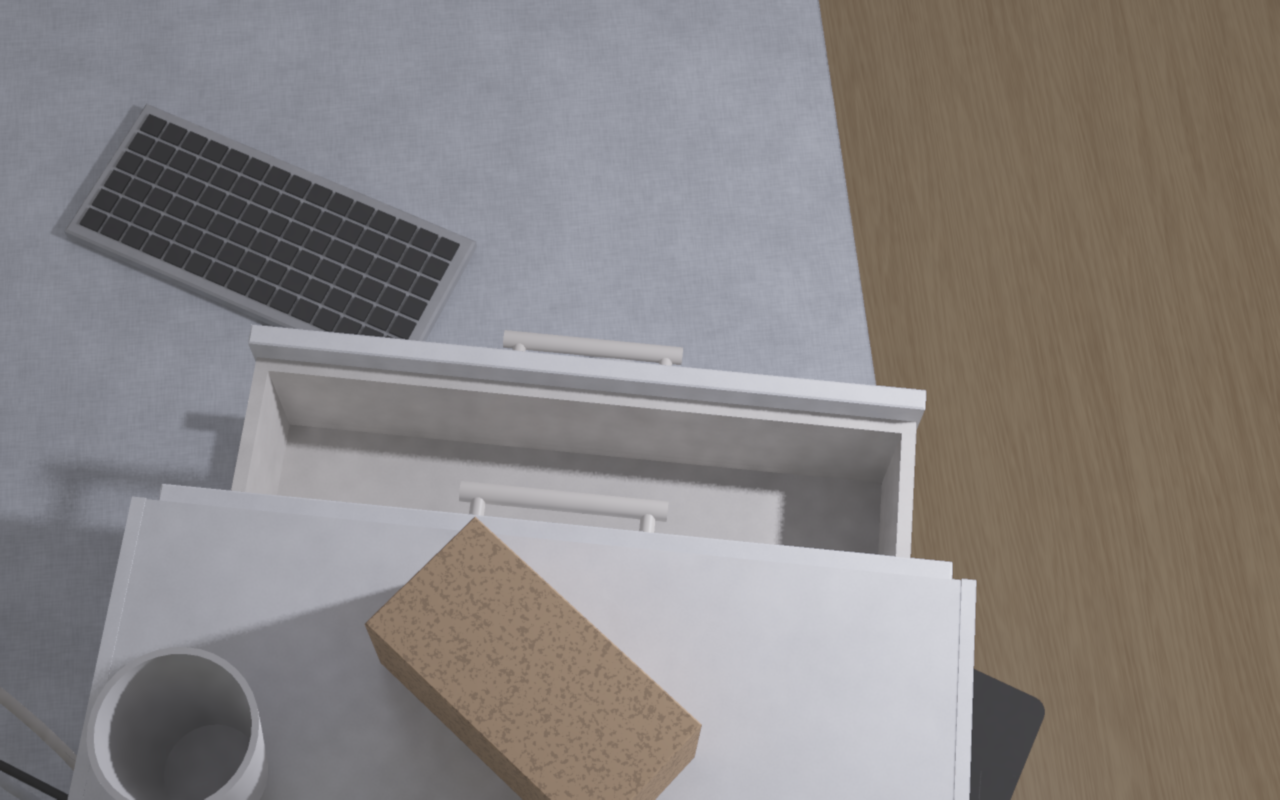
Work out how far pixel (223, 213) is from the camera's viewpoint. Measure in millimetres. Number only.
Answer:
1521
Work out how far the cup near (178, 730) is from the camera's viewpoint. Measure in millimetres. Number only.
Answer:
881
Work out how far the box near (529, 678) is from the camera's viewpoint. Measure in millimetres. Number only.
Answer:
835
Work out how far pixel (889, 524) is from the camera's viewpoint. Measure in millimetres. Number only.
Answer:
1135
Work out how far pixel (102, 606) is from the camera's viewpoint. Measure in millimetres. Number only.
Answer:
1411
Work out how far pixel (846, 535) is from the camera's viewpoint. Measure in millimetres. Number only.
Answer:
1183
How far does the camera sit from pixel (97, 595)? Measure in millimetres. Number only.
Answer:
1414
Pixel (113, 404) or pixel (673, 559): which one is farther away from the camera?
Answer:
pixel (113, 404)
